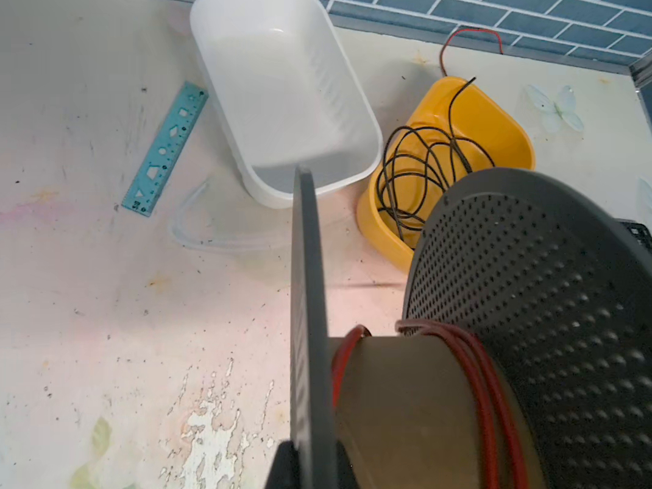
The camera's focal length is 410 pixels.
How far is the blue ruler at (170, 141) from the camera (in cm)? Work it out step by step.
Real span ≈ 15.6 cm
Edge pixels: (135, 211), (198, 86)
Apparent span = √((198 - 135)² + (211 - 86)²) = 140 px
Distance from the camera = focal length × real span / apparent span = 410 × 15.6 / 140 = 45.7 cm
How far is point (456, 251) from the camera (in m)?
0.156
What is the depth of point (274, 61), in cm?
52.3
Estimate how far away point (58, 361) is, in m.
0.366
